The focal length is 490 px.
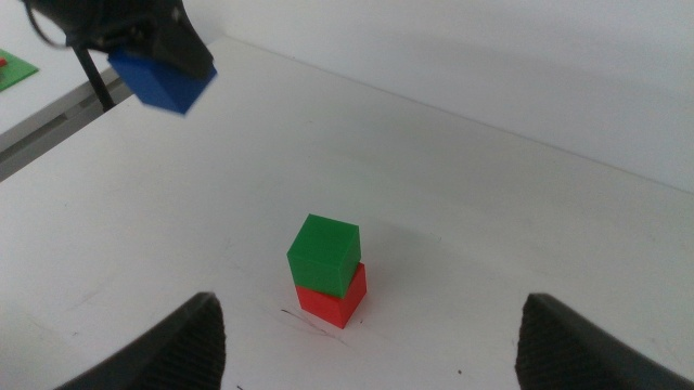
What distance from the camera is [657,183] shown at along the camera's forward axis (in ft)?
1.898

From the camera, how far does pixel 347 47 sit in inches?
29.18

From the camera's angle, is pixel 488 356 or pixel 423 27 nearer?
pixel 488 356

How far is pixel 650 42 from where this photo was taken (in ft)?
1.620

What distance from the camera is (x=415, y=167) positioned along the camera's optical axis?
63.0cm

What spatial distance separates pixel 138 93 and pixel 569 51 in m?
0.455

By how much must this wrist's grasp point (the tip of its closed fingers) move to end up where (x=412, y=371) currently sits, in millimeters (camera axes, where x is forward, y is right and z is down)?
(328, 59, 126)

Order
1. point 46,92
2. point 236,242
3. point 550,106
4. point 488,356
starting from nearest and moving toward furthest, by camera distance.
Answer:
point 488,356, point 236,242, point 550,106, point 46,92

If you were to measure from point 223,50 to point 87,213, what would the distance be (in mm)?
399

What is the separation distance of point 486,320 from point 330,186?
0.816ft

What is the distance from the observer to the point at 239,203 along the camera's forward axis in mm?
612

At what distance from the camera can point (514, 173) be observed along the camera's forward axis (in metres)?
0.608

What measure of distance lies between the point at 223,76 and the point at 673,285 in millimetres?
683

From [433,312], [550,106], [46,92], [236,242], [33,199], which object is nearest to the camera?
[433,312]

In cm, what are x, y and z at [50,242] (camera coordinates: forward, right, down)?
(59.3, -34.8, 5.4)

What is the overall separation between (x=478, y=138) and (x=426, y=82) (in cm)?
11.2

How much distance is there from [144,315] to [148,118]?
0.353 m

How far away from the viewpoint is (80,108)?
0.829m

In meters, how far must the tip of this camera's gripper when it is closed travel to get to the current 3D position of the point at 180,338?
0.046

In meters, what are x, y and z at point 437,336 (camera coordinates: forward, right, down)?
(0.467, 0.093, 0.133)

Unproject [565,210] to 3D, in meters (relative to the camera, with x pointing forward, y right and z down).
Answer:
(0.561, 0.257, 0.015)

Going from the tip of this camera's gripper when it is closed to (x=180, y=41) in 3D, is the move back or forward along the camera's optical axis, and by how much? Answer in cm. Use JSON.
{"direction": "forward", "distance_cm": 21.6}

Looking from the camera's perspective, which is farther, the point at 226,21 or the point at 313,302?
the point at 226,21

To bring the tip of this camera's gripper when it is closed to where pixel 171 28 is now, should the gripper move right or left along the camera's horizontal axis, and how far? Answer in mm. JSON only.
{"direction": "left", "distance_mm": 119}

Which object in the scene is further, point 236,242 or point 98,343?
point 236,242

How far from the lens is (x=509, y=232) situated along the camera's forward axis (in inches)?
21.51

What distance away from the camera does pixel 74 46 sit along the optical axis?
30.3cm
